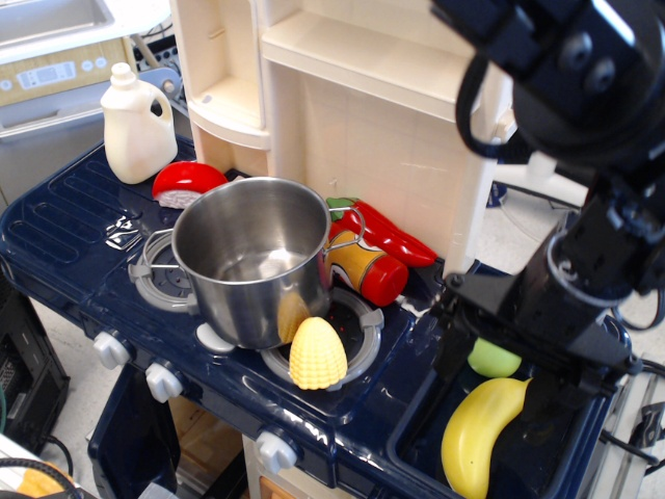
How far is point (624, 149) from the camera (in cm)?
16.5
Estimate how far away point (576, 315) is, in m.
0.285
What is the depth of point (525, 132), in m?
0.184
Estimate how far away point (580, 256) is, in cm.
26.8
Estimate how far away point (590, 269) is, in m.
0.263
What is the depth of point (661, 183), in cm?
20.1
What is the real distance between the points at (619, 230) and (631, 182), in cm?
4.8
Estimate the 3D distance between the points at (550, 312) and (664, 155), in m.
0.109
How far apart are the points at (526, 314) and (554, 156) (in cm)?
13.7
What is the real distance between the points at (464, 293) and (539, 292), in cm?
3.8
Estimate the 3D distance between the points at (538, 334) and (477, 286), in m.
0.037
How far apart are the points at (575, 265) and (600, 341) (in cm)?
6.1
